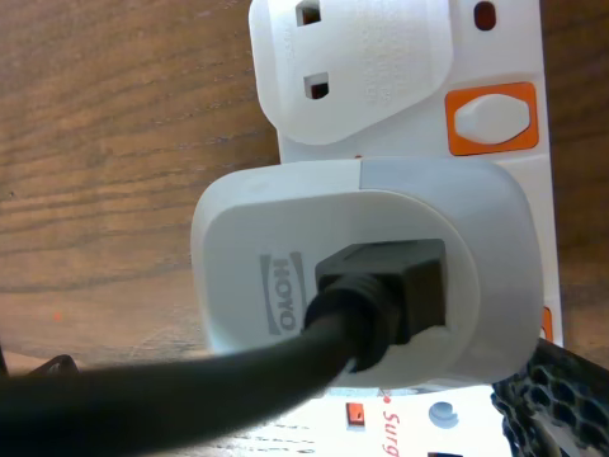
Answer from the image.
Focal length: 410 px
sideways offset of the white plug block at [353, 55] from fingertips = 2.0 cm right
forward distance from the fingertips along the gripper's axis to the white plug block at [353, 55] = 3.7 cm
